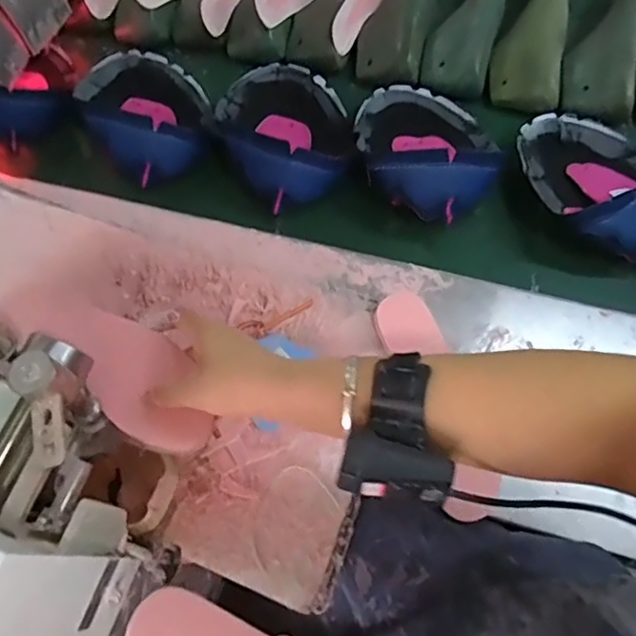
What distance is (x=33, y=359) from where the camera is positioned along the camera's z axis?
1.295ft

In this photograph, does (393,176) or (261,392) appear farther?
(393,176)

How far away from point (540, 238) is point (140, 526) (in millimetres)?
522

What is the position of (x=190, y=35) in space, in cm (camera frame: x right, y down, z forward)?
(-19.2, -42.3, 86.9)

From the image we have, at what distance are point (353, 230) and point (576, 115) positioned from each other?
1.092 ft

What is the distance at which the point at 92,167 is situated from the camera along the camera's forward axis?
2.640 ft

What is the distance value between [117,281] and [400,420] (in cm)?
41.6

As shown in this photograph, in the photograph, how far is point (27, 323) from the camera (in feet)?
1.709

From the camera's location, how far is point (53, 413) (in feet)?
1.317

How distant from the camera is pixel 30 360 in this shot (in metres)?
0.394

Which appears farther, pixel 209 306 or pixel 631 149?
pixel 631 149

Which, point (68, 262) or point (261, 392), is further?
point (68, 262)

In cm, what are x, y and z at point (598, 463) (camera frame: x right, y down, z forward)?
(16.3, 8.4, 35.7)

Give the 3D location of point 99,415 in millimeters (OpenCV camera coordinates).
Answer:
(-176, 77, 481)

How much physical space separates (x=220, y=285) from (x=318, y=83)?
1.102ft

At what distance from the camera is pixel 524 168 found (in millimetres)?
698

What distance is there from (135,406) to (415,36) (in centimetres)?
61.4

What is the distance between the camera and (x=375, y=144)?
0.733 meters

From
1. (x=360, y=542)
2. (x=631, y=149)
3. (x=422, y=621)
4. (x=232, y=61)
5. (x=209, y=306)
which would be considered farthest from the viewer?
(x=232, y=61)

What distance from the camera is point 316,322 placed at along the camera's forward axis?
64.5cm

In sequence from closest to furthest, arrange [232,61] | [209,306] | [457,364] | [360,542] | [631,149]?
1. [457,364]
2. [360,542]
3. [209,306]
4. [631,149]
5. [232,61]

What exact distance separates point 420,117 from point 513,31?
0.188 metres

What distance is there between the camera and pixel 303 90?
0.811 meters
